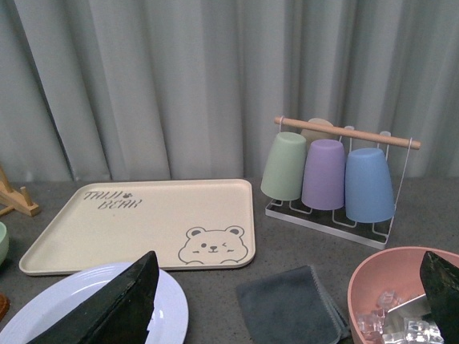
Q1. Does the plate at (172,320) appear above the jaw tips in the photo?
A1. no

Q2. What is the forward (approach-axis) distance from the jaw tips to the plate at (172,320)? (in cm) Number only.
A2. 18.2

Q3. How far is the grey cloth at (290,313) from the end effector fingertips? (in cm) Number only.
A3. 35.7

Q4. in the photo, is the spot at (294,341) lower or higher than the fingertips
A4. lower

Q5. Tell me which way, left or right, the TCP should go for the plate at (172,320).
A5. left

